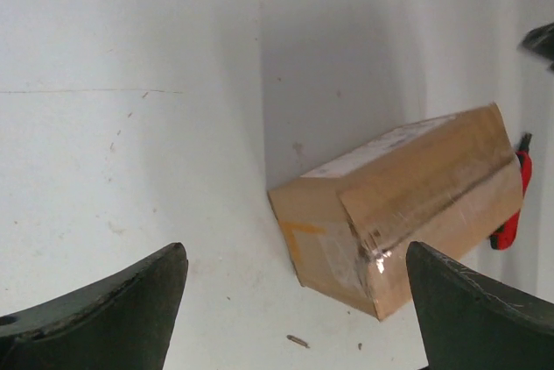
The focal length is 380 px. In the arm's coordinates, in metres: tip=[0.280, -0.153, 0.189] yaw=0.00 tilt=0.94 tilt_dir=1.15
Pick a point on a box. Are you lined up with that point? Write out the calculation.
Box: pixel (424, 186)
Spot straight below the gripper: (188, 215)
Offset right in the picture ≈ 0.136 m
Offset up in the picture ≈ 0.024 m
Picture right, in the arm's axes = (cos(yaw), sin(yaw)) = (cos(0.00), sin(0.00)) = (1.000, 0.000)
Picture up, in the arm's axes = (-sin(yaw), cos(yaw)) = (0.000, 1.000)
Move = offset right × picture right + offset up × picture up = 0.136 × (1.000, 0.000) + 0.024 × (0.000, 1.000) = (0.136, 0.024) m
Target = tip + move = (0.280, -0.153) + (0.136, 0.024) = (0.416, -0.129) m
Length of the move = √(0.136² + 0.024²) = 0.138 m
Lined up (within 0.02 m)? 0.138 ≥ 0.02, so no
